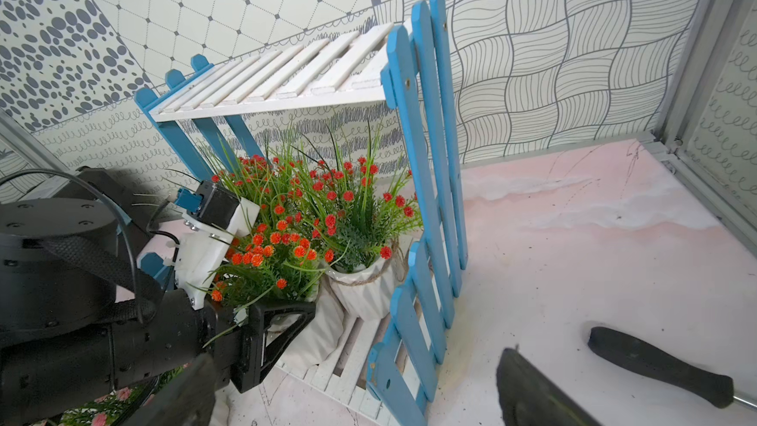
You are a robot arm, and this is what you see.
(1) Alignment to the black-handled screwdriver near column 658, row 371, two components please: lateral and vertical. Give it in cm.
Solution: 25.4 cm to the right and 13.6 cm down
